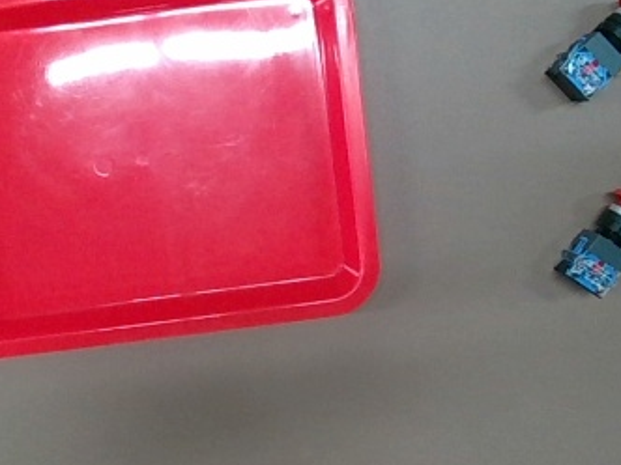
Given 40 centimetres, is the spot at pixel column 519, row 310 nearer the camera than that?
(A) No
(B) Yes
A
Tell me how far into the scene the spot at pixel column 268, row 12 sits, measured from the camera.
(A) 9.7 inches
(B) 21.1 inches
B
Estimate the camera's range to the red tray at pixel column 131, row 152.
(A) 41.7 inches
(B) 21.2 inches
B
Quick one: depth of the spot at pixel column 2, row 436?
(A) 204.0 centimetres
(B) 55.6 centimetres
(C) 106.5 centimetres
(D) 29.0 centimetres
B
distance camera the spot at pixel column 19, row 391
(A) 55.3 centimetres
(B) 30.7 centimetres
A
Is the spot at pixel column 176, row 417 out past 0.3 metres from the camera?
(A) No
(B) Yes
B
